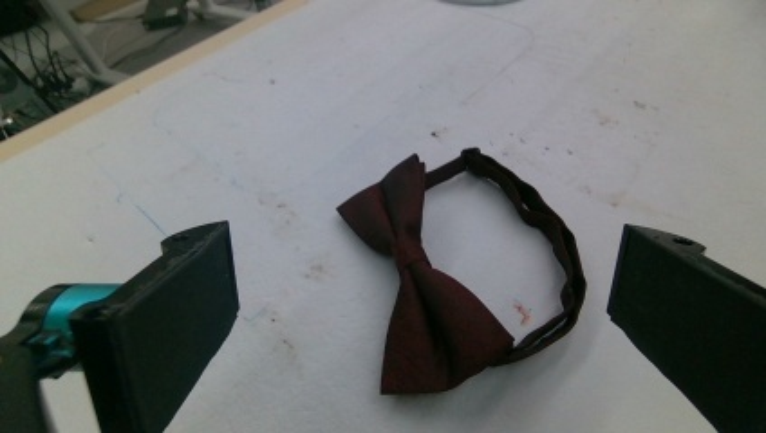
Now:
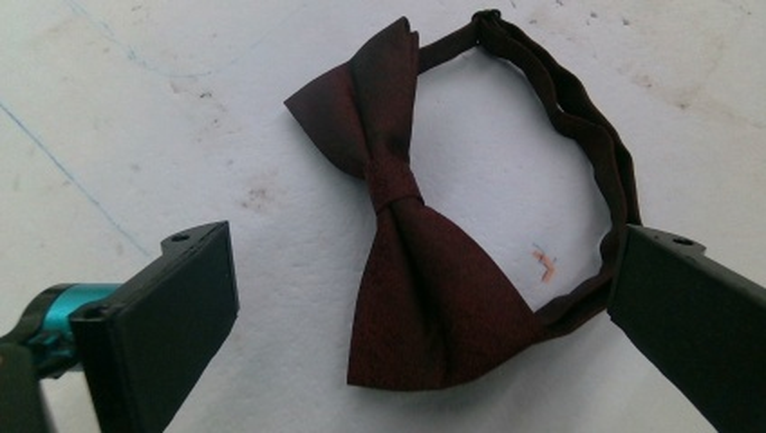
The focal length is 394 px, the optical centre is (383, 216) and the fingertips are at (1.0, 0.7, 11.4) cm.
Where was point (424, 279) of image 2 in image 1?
[432, 313]
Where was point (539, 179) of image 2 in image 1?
[514, 255]
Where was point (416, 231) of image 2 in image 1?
[426, 281]
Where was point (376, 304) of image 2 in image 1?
[400, 332]
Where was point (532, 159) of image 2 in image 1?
[508, 242]
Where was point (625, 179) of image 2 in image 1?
[570, 249]
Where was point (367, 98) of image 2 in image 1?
[392, 202]
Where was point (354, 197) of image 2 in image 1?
[385, 269]
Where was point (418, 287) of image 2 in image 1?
[428, 320]
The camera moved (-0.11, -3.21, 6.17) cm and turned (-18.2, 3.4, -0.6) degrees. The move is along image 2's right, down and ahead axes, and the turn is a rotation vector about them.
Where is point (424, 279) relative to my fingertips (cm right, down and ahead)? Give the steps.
In image 1: (432, 313)
Lens distortion: small
Without the rotation = (432, 313) rotated by (18.2, -3.4, 0.6) degrees = (407, 186)
Parallax in y = 186 - 279 = -93 px
Pixels from centre = 186 - 216 = -30 px
Depth = (focal length * move down - pixels from centre * move ahead) / parallax = (394 * (-3.21) - (-30) * 6.17) / (-93) = (-1264.74 - (-185.1)) / (-93) = -1079.64 / (-93) = 11.6 cm
Right of the camera = (x - centre x) * depth / focal length = (424 - 383) * 11.6 / 394 = 1.2 cm
Down from the camera = (y - centre y) * depth / focal length = (279 - 216) * 11.6 / 394 = 1.9 cm
Offset = (right, down, depth) - fingertips = (1.2, 1.9, 11.6) - (1.0, 0.7, 11.4) = (0.2, 1.2, 0.2) cm
Between the fingers? maybe
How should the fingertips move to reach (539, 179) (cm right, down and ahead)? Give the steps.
In image 1: (514, 255)
Lens distortion: small
Without the rotation = (514, 255) rotated by (18.2, -3.4, 0.6) degrees = (491, 130)
Parallax in y = 130 - 179 = -49 px
Pixels from centre = 130 - 216 = -86 px
Depth = (focal length * move down - pixels from centre * move ahead) / parallax = (394 * (-3.21) - (-86) * 6.17) / (-49) = (-1264.74 - (-530.62)) / (-49) = -734.12 / (-49) = 15.0 cm
Right of the camera = (x - centre x) * depth / focal length = (539 - 383) * 15.0 / 394 = 5.9 cm
Down from the camera = (y - centre y) * depth / focal length = (179 - 216) * 15.0 / 394 = -1.4 cm
Offset = (right, down, depth) - fingertips = (5.9, -1.4, 15.0) - (1.0, 0.7, 11.4) = (4.9, -2.1, 3.6) cm
Between the fingers? no
